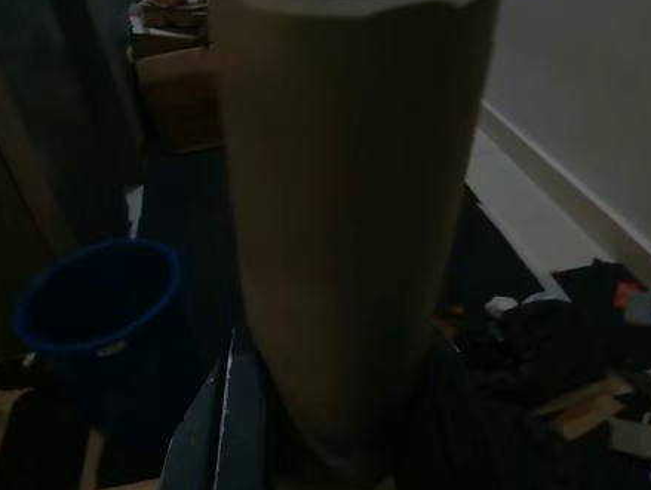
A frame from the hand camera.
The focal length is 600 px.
Input: Along the viewing direction, how far away is point (346, 348)?
Output: 2.7 in.
Input: Point (583, 297): more than 100 in from the lens or not? Reply YES or NO.
Output: NO.
Input: What's the length of the vector from point (328, 404) to point (583, 297)?
Output: 47.2 in.
Input: How much more distant from the viewpoint is point (537, 366) than point (353, 349)?
Output: 34.9 in.
Input: Measure how far point (625, 478) and point (353, 349) are from each other.
Output: 37.6 in.
